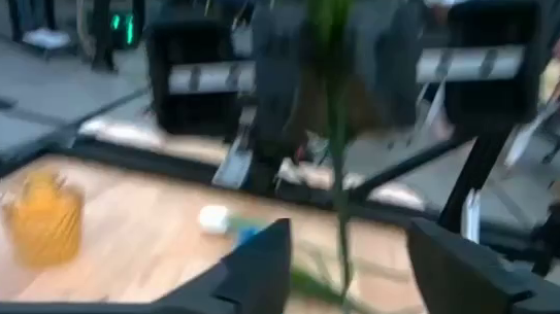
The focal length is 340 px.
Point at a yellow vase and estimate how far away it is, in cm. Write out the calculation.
Pixel: (42, 218)
Opposite edges: (31, 171), (59, 264)
Apparent span = √((59 - 31)² + (264 - 171)²) = 97 px
Actual span ≈ 10.8 cm
Depth = focal length × actual span / apparent span = 340 × 10.8 / 97 = 37.9 cm
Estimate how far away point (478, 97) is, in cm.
16.4
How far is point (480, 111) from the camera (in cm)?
16.4
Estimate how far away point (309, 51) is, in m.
0.094
